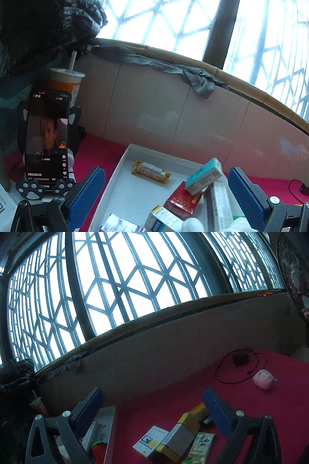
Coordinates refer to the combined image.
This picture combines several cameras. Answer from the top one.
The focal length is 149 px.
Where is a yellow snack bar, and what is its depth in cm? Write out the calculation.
Position in the image: (151, 171)
Edges: (133, 165), (169, 178)
Size in the image = sqrt((169 - 133)^2 + (178 - 165)^2) = 38 px
Real size: about 8.3 cm
Distance = focal length * real size / size in the image = 149 * 8.3 / 38 = 32.5 cm
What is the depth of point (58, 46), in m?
0.164
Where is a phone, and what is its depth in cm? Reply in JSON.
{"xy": [47, 139], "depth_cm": 16.6}
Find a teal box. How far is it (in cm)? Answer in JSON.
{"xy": [203, 175], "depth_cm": 25.4}
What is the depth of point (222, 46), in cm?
46.6
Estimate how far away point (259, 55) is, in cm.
52.0
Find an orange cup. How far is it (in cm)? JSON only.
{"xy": [63, 86], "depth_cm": 23.7}
